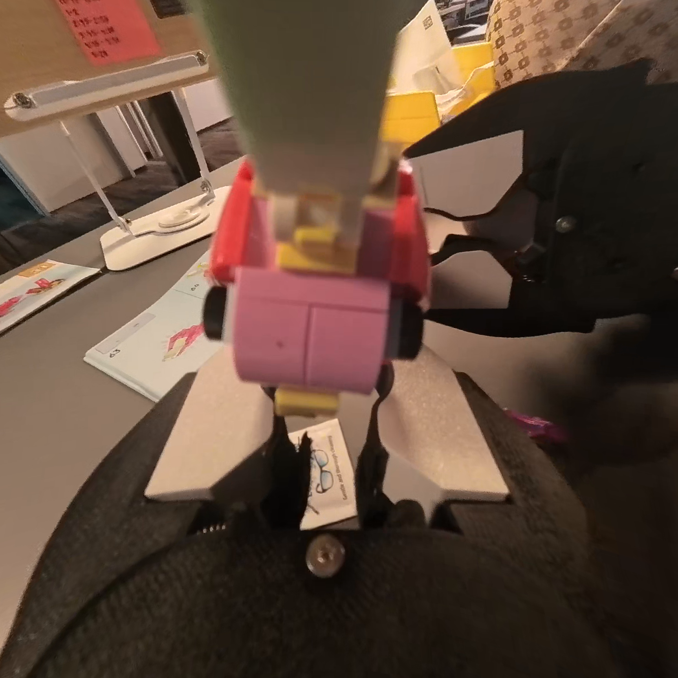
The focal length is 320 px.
Along the camera's viewing axis, the open instruction booklet at (136, 350) is 264 mm out.
Between the table at (13, 431) and the wooden board at (33, 23), the lens is nearest to the table.
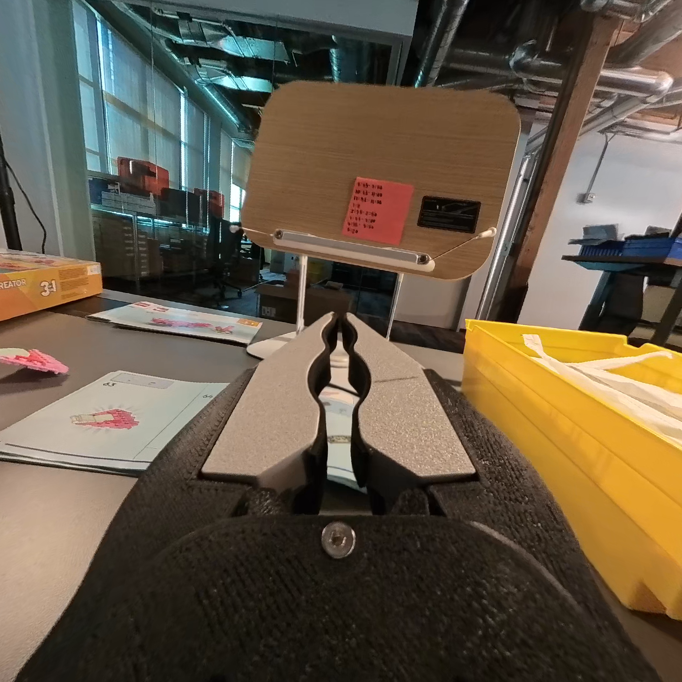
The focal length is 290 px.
Along the camera's viewing axis, the open instruction booklet at (111, 417) is 233 mm out.
Between the yellow bin at (553, 424) and the orange box at (48, 284), the lens is nearest to the yellow bin.
